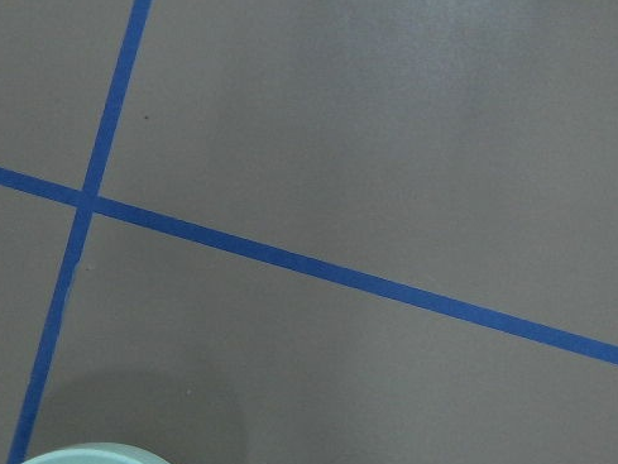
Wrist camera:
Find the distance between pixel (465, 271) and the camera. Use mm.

333 millimetres.

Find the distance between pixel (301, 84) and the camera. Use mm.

338 millimetres.

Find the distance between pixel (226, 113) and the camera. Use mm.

339 millimetres.

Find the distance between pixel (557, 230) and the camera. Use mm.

332 millimetres.

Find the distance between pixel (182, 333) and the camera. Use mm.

339 millimetres.

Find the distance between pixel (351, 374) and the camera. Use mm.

335 millimetres.

